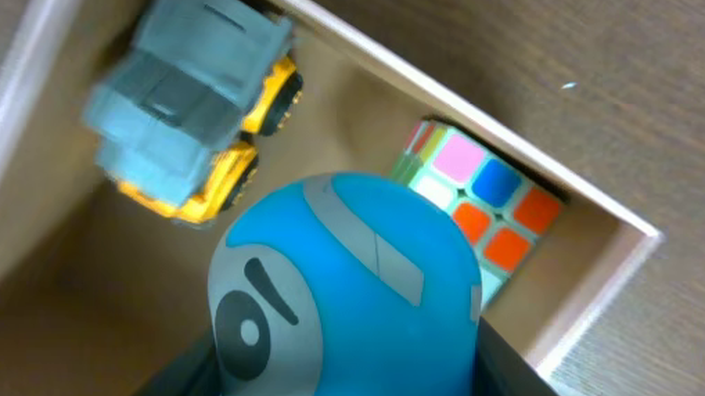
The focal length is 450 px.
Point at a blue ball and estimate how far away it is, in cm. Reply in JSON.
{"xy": [344, 281], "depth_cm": 7.0}
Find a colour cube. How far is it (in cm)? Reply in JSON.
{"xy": [504, 209], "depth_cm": 17.6}
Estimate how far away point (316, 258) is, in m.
0.072
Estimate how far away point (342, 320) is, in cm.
6.8
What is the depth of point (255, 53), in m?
0.162
